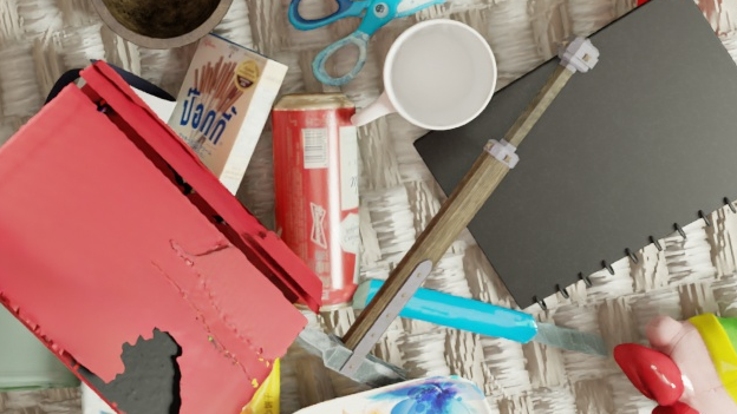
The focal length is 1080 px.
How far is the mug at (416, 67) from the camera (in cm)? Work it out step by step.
Opposite edges: (352, 123), (488, 44)
True size ≈ 12.1 cm
Size in pixels = √((488 - 352)² + (123 - 44)²) = 157 px
Depth = focal length · true size / size in pixels = 1080 · 12.1 / 157 = 83.2 cm
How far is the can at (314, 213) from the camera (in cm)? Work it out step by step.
Opposite edges: (314, 94), (324, 307)
True size ≈ 17.0 cm
Size in pixels = √((324 - 314)² + (307 - 94)²) = 213 px
Depth = focal length · true size / size in pixels = 1080 · 17.0 / 213 = 86.2 cm
